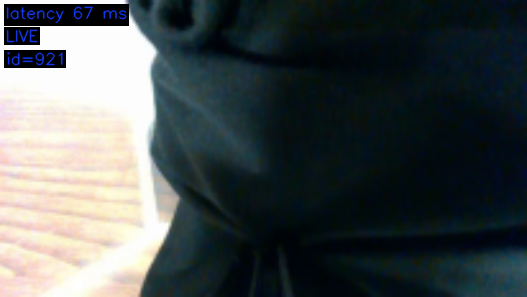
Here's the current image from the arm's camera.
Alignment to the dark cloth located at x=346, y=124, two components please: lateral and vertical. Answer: Needs 3.9 centimetres right and 2.8 centimetres up to point at the dark cloth located at x=346, y=124.
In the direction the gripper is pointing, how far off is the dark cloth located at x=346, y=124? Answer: Estimated 4.7 centimetres.
